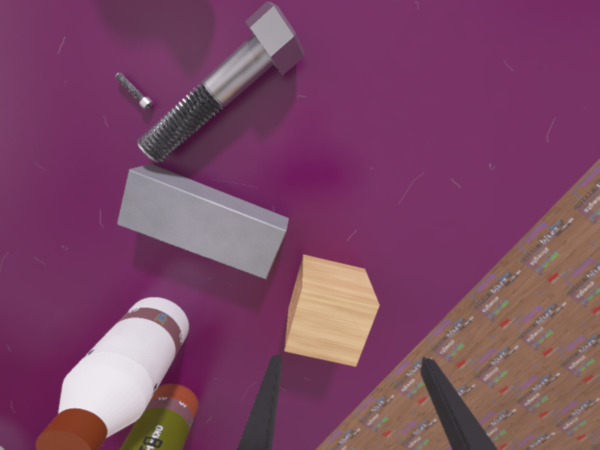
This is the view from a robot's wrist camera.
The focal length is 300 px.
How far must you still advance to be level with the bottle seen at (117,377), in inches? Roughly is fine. 2
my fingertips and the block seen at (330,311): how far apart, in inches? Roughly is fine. 4
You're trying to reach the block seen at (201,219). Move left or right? left
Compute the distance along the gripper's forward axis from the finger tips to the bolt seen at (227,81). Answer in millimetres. 116
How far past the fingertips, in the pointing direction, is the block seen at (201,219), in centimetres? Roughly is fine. 11
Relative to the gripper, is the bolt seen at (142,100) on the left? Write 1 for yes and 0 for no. 1
